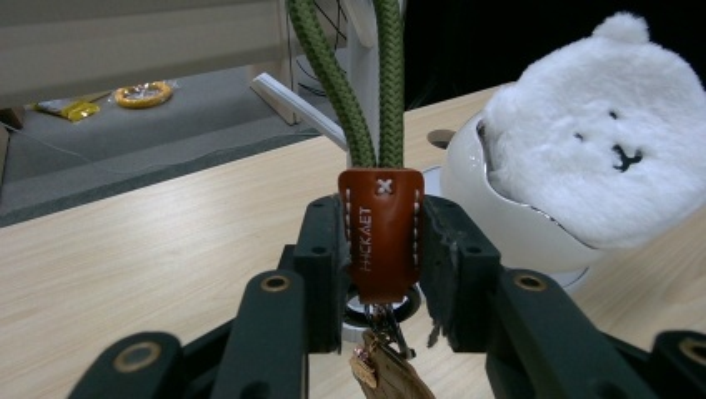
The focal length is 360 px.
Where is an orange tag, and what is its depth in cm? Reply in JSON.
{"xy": [380, 193], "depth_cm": 8.7}
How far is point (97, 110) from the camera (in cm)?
182.1
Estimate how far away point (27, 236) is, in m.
0.30
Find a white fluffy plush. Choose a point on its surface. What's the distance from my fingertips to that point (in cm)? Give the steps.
Where the fingertips would meet: pixel (385, 219), depth: about 11.2 cm
White fluffy plush: pixel (595, 133), depth: about 22.4 cm
Ahead = object depth - fingertip depth = 22.4 - 11.2 = 11.2 cm
Right of the fingertips: about 14.2 cm
Down from the fingertips: about -4.7 cm
Straight-line distance = sqrt(ahead^2 + right^2 + down^2) = sqrt(11.2^2 + 14.2^2 + (-4.7)^2) = 18.7 cm
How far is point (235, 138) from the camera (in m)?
1.67
